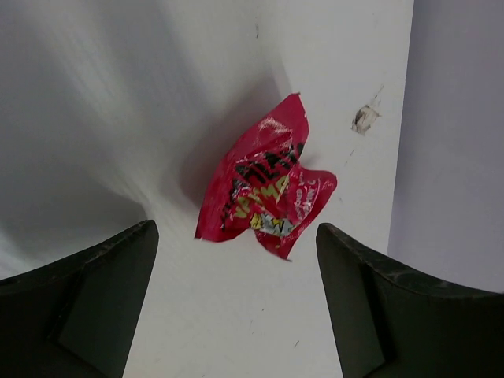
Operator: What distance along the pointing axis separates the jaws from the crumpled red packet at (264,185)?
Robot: Roughly 2.6 centimetres ahead of the tips.
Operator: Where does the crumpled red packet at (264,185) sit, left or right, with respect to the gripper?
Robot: My answer: right.
